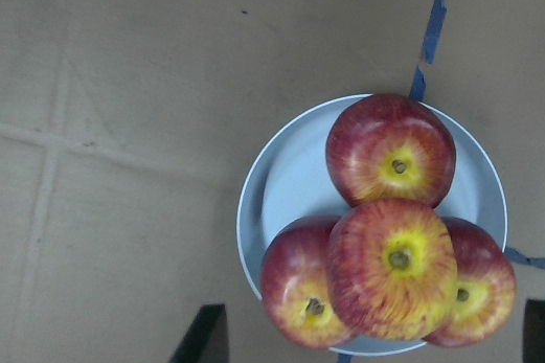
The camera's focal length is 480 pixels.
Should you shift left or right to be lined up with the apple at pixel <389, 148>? Right.
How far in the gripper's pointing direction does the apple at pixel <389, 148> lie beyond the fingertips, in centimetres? 11.2cm.
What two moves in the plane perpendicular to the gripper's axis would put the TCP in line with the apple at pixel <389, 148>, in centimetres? Right: 1.7cm, up: 4.3cm.
